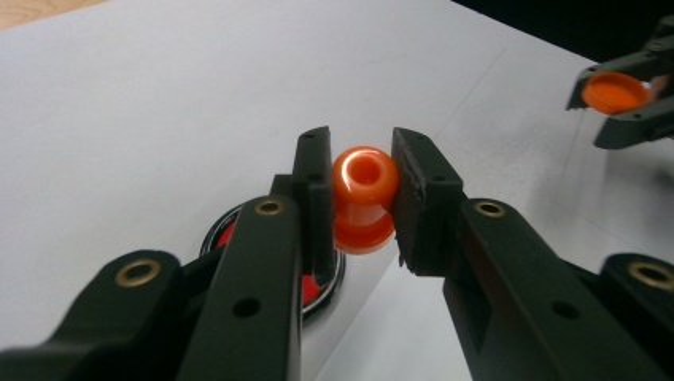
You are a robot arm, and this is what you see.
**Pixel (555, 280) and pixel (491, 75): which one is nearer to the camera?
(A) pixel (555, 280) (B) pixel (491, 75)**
(A)

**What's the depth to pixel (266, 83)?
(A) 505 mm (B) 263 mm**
(B)

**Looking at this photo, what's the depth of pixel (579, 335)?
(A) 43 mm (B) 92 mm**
(A)

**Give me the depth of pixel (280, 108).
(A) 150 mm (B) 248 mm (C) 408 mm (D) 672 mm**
(B)

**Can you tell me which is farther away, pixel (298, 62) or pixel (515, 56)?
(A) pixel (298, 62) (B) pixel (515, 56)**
(B)

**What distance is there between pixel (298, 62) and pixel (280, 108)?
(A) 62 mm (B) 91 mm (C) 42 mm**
(A)

